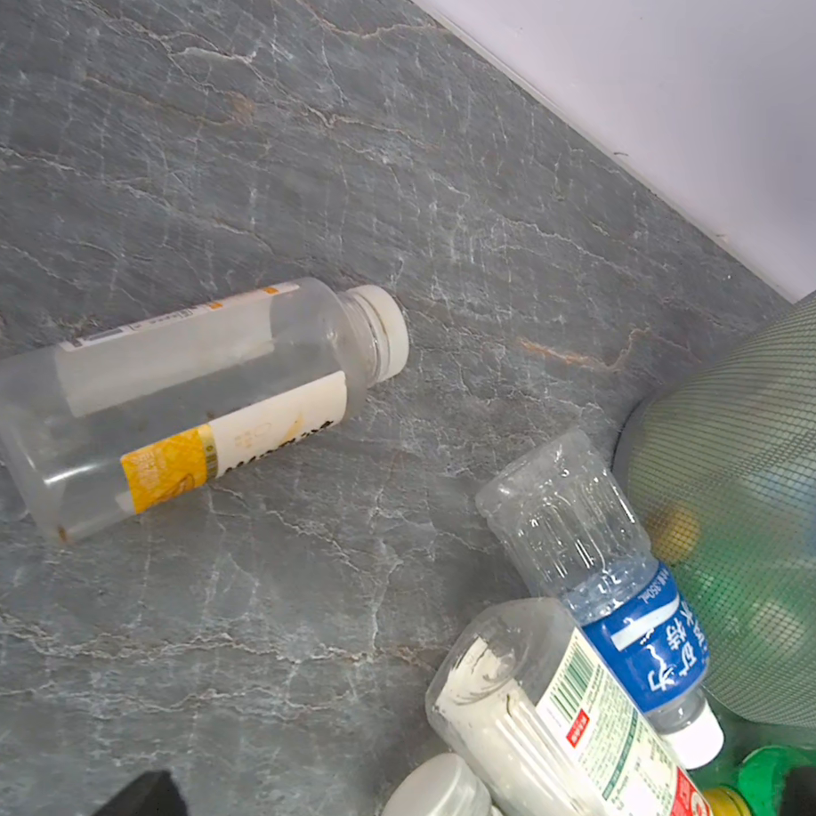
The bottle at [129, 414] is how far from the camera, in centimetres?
about 18.9 centimetres
